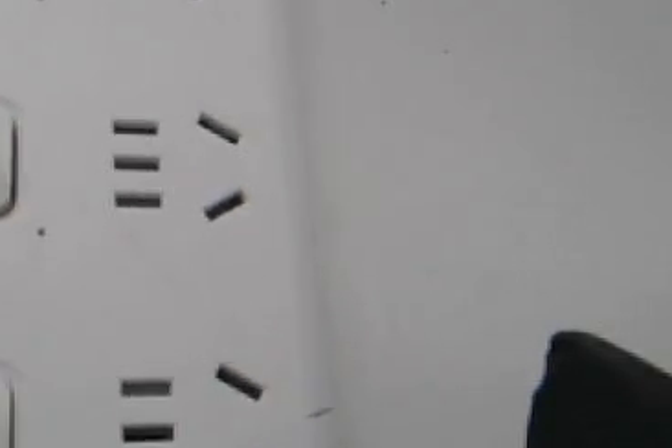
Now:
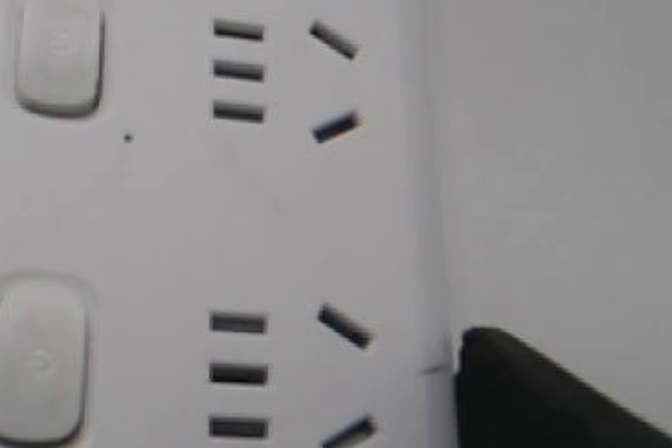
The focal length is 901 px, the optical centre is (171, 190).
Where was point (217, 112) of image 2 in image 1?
[119, 202]
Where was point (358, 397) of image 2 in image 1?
[254, 443]
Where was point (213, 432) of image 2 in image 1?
out of view
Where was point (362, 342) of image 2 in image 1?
[255, 394]
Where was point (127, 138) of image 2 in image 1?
[40, 232]
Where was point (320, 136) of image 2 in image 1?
[211, 214]
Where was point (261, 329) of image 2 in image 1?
[166, 391]
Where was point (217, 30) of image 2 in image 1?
[116, 128]
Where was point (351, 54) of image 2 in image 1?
[235, 139]
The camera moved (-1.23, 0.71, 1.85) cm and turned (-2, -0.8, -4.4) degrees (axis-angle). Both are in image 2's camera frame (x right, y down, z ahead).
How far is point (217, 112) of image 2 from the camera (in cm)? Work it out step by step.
Same point in image 1: (119, 202)
Lens distortion: small
Corrected for the turn = (119, 202) rotated by (2, 0.8, 4.4) degrees = (132, 167)
Parallax in x = 132 - 217 = -85 px
Pixels from centre = 132 - 171 = -39 px
Depth = (focal length * move right - pixels from centre * move ahead) / parallax = (901 * (-1.23) - (-39) * 1.85) / (-85) = (-1108.23 - (-72.15)) / (-85) = -1036.08 / (-85) = 12.2 cm
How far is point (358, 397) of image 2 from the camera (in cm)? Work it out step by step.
Same point in image 1: (254, 443)
Lens distortion: small
Corrected for the turn = (254, 443) rotated by (2, 0.8, 4.4) degrees = (248, 416)
Parallax in x = 248 - 358 = -110 px
Pixels from centre = 248 - 171 = 77 px
Depth = (focal length * move right - pixels from centre * move ahead) / parallax = (901 * (-1.23) - 77 * 1.85) / (-110) = (-1108.23 - 142.45) / (-110) = -1250.68 / (-110) = 11.4 cm
